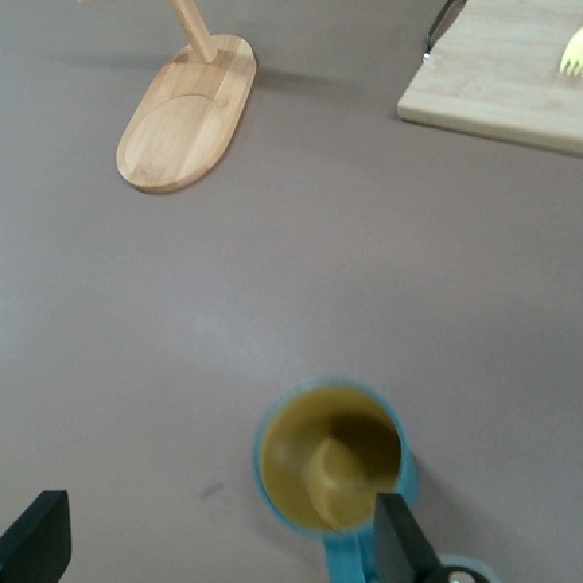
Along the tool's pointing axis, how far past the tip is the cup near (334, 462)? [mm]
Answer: 197 mm ahead.
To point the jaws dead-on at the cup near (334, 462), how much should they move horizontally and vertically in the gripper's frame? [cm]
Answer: Move 6.6 cm right and 5.0 cm down.
